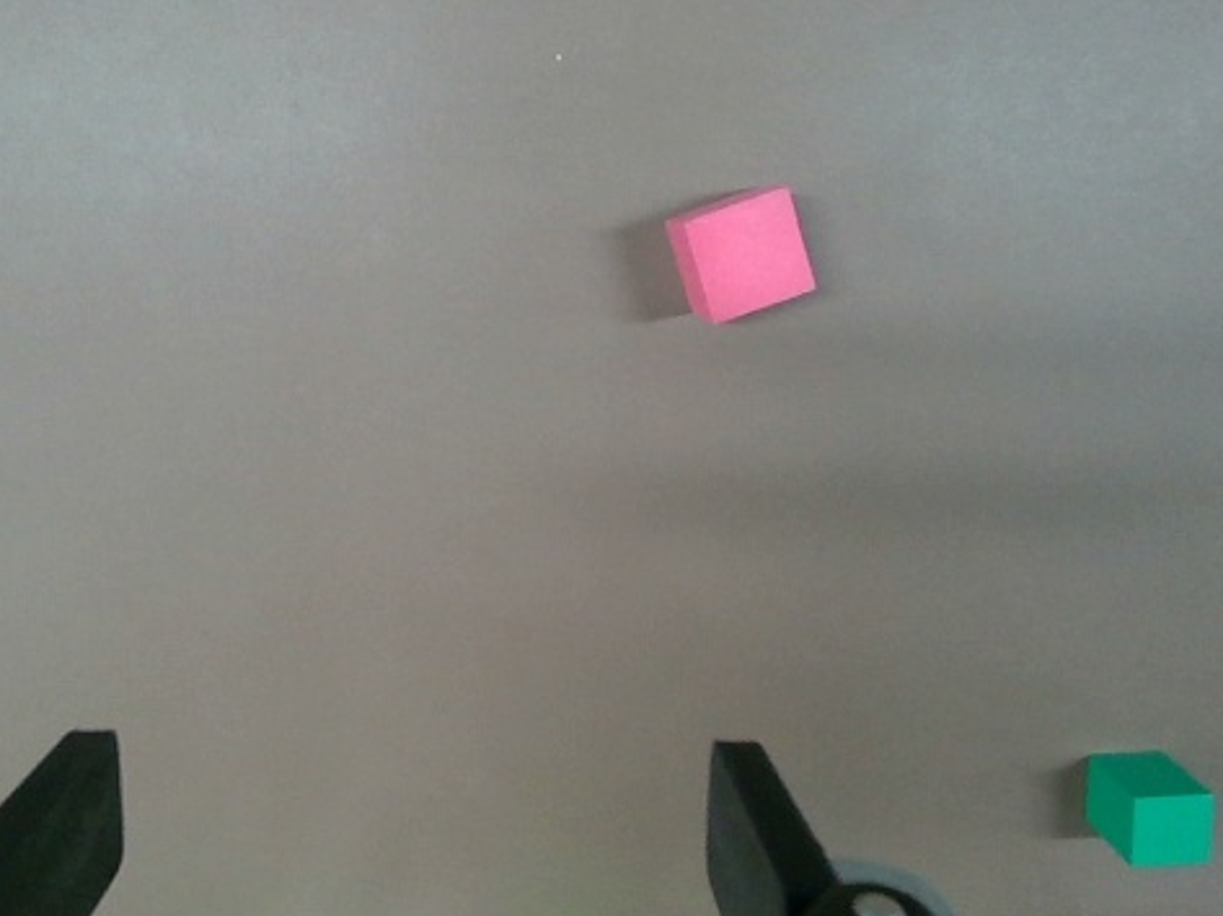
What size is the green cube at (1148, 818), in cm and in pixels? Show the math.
True size ≈ 7.4 cm
Endpoints: (1148, 751), (1148, 868)
Size in the image = 868 - 751 = 117 px
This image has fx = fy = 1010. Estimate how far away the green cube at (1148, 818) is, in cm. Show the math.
Depth = focal length × true size / size in the image = 1010 × 7.4 / 117 = 63.9 cm
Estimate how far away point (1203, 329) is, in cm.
61.0
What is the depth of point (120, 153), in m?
0.602
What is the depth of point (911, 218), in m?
0.600
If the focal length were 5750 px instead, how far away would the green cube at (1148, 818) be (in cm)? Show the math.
Depth = focal length × true size / size in the image = 5750 × 7.4 / 117 = 363.7 cm
